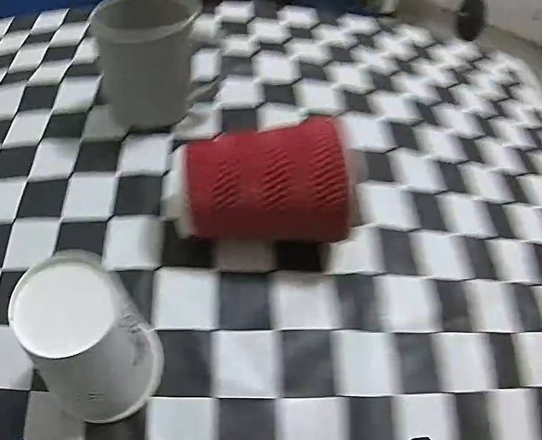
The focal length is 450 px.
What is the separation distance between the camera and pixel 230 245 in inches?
12.15

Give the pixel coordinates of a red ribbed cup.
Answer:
(269, 186)

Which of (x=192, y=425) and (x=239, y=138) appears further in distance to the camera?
(x=239, y=138)

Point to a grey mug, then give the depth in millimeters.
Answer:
[146,59], 299 millimeters

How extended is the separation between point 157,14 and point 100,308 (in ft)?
0.859

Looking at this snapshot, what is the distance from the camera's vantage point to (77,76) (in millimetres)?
410

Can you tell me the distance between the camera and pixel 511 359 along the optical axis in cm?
28.7

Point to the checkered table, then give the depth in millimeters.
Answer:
[291,438], 236 millimeters

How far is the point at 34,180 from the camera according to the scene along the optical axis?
32.4cm

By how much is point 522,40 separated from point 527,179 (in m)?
2.580

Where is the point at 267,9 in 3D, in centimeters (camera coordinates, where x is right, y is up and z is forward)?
(0.3, 27.3, 52.9)

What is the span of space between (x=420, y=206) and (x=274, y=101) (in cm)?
16.1

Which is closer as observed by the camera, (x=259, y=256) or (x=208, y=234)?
(x=208, y=234)

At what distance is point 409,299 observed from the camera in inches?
11.95

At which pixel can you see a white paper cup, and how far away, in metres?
(88,341), 0.168 metres

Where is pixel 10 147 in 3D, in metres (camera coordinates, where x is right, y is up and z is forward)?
(-0.224, 0.074, 0.345)

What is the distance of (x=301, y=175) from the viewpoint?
0.255 metres

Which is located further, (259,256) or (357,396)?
(259,256)

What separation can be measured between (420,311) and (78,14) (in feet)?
1.685

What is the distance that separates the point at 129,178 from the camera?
0.335 meters

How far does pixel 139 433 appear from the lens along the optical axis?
225mm
